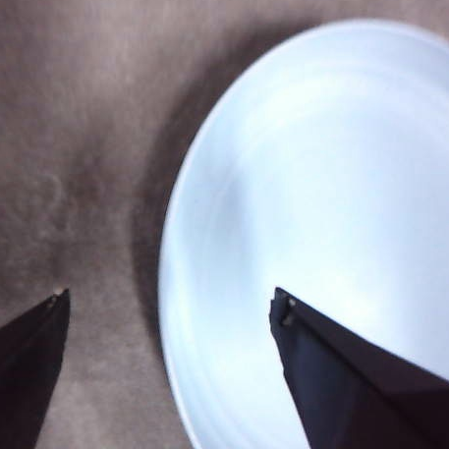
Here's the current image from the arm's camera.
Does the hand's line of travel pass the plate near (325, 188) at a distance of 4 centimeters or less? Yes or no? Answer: No.
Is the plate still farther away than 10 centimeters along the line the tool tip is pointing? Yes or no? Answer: No.
